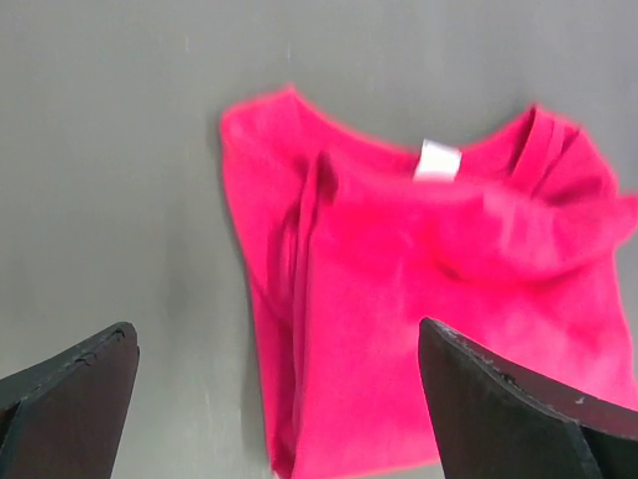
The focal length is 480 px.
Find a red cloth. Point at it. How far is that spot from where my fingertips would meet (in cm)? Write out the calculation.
Where the fingertips would meet: at (275, 333), depth ≈ 14.9 cm
Red cloth: at (360, 250), depth ≈ 24.0 cm
Forward = object depth - fingertip depth = 24.0 - 14.9 = 9.1 cm
Right of the fingertips ≈ 4.3 cm
Down from the fingertips ≈ -2.9 cm
Straight-line distance = sqrt(forward^2 + right^2 + down^2) = sqrt(9.1^2 + 4.3^2 + (-2.9)^2) = 10.5 cm
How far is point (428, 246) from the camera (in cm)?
25.1
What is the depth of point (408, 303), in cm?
24.3
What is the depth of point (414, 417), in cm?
23.6
